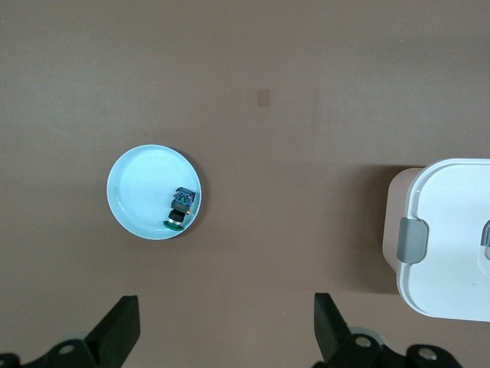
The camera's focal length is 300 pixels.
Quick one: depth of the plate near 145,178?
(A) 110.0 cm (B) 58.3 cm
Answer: B
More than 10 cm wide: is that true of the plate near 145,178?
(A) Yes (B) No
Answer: A
